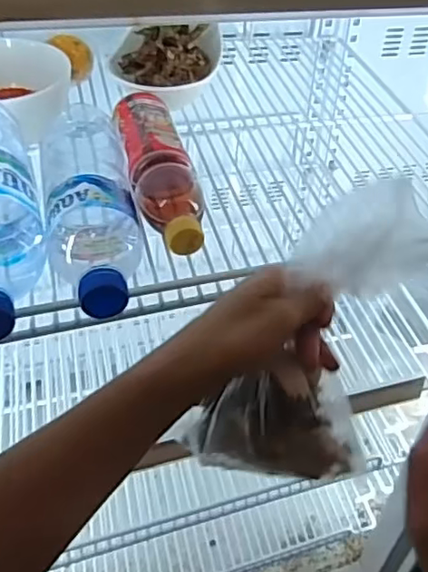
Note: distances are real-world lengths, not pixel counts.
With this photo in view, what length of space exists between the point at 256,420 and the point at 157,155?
23.7cm

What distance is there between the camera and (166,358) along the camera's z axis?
1.065 feet

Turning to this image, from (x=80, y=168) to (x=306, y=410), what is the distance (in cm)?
30.0

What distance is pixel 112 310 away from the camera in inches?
15.89

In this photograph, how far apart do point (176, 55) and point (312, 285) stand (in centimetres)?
34.7

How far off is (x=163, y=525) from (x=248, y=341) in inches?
18.96

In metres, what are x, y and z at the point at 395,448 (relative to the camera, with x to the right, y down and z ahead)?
(0.256, 0.225, 0.803)

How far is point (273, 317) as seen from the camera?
1.112 feet

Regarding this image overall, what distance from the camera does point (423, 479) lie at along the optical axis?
304mm

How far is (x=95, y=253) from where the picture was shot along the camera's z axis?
45.8cm

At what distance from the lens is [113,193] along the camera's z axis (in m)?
0.442

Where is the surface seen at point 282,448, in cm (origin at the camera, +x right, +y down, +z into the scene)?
(4.7, 10.6, 39.0)

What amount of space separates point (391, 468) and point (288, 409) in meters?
0.497

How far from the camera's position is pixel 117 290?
1.316 ft

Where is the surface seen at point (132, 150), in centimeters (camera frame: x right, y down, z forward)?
(-6.8, -11.9, 51.0)

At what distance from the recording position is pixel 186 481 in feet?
2.570

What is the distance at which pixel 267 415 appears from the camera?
0.378m
